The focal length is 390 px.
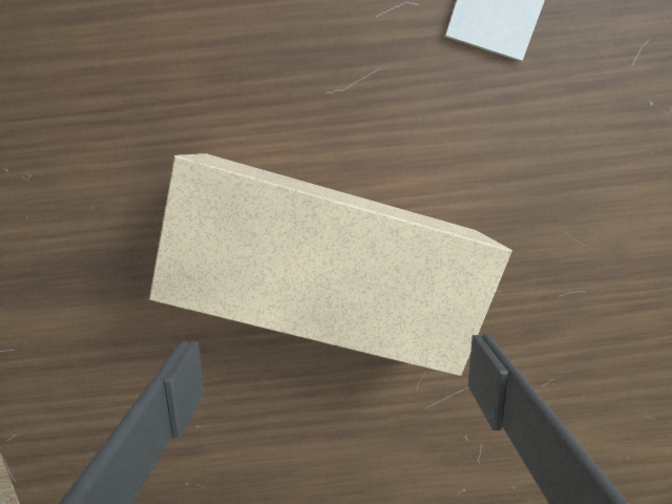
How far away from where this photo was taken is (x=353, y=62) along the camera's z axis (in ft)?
0.733

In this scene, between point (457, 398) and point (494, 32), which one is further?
point (457, 398)

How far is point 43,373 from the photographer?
0.880 ft

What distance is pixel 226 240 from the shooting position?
0.195 m

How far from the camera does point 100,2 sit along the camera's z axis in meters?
0.213

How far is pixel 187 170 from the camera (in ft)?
0.610

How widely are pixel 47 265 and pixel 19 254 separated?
0.058 ft

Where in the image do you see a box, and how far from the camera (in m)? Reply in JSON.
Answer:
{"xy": [322, 264], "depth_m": 0.199}

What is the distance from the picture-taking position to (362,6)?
0.216 m

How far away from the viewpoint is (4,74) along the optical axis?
0.220m

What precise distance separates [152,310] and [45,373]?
9.0 cm

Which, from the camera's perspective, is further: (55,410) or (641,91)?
(55,410)

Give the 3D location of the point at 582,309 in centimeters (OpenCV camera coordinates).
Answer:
(16.7, 3.9, 26.7)

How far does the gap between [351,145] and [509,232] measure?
4.53 inches

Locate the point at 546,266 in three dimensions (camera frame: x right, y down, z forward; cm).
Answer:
(13.8, 0.9, 25.8)

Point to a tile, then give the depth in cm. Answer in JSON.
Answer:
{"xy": [495, 25], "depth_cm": 21.8}

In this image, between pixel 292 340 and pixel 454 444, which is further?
pixel 454 444

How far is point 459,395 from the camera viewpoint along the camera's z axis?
281 mm

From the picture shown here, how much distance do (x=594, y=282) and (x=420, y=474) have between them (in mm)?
186
